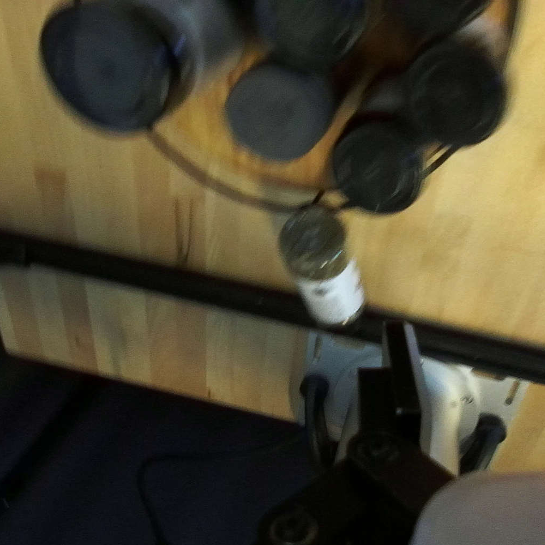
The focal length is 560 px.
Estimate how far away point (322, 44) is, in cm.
22.2
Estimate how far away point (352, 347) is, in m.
0.475
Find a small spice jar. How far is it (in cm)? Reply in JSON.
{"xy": [335, 295], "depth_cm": 37.9}
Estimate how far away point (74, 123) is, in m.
0.413
